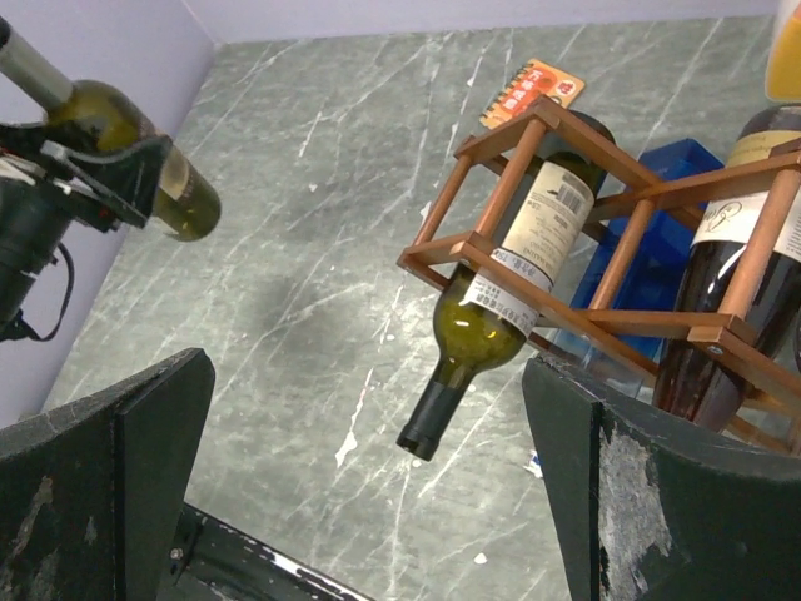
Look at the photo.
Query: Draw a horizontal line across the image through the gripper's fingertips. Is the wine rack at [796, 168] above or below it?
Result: Above
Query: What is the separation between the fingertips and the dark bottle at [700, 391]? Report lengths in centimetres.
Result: Approx. 28.6 centimetres
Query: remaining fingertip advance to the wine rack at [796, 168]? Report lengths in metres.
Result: Approx. 0.165 metres
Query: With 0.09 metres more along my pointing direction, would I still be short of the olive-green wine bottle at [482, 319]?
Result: Yes
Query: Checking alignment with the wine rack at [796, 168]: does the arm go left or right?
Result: Right
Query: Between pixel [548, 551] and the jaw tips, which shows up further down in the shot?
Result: Pixel [548, 551]
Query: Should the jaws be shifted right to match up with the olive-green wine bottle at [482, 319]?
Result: Yes
